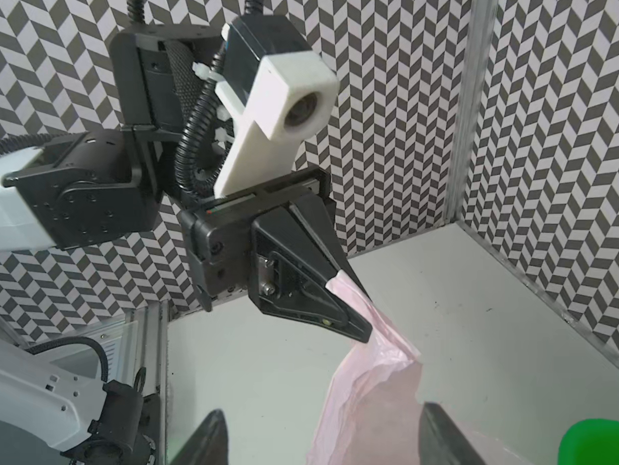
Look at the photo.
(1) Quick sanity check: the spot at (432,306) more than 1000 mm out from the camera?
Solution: no
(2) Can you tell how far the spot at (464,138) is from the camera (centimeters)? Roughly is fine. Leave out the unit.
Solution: 75
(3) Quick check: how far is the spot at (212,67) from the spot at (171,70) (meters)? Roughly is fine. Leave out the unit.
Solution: 0.07
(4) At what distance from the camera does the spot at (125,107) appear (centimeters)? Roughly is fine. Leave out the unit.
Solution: 21
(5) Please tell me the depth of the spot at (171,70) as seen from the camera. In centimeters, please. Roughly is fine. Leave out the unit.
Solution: 20
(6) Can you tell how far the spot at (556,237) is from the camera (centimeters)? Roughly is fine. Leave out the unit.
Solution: 60
